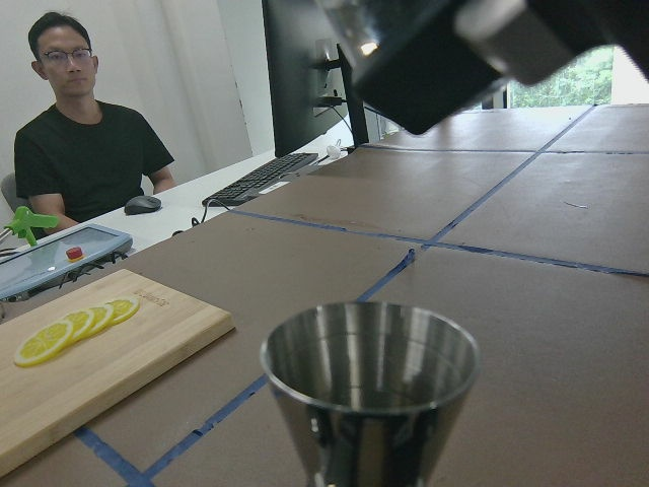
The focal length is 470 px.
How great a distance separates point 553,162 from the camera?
0.78 meters

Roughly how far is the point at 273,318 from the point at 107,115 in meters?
1.50

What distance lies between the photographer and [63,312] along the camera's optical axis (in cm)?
52.6

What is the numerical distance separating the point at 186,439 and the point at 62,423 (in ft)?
0.34

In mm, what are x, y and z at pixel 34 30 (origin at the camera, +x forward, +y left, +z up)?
(1475, 914, 678)

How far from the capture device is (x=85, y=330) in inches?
18.26

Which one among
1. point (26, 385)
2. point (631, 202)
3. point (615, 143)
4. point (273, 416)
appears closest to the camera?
point (273, 416)

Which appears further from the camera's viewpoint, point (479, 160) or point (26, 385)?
point (479, 160)

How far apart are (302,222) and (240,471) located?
451mm

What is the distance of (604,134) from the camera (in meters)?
0.88

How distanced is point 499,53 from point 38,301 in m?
0.65

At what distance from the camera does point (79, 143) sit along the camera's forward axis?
1598 mm

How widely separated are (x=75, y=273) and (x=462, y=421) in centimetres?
85.3

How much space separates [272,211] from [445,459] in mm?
559

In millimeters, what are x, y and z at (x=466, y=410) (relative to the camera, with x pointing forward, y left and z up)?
(322, -97, -112)

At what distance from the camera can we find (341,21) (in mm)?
104

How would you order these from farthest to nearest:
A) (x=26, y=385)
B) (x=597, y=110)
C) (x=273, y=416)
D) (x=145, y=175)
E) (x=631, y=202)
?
(x=145, y=175) → (x=597, y=110) → (x=631, y=202) → (x=26, y=385) → (x=273, y=416)

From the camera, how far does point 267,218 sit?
76.2 cm

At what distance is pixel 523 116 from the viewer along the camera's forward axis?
112.3 centimetres

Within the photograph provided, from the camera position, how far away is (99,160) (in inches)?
64.54

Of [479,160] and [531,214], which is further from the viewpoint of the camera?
[479,160]

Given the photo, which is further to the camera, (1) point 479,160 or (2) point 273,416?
(1) point 479,160

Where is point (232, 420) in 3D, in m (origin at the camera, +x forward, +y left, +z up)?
(0.352, 0.069, -0.130)
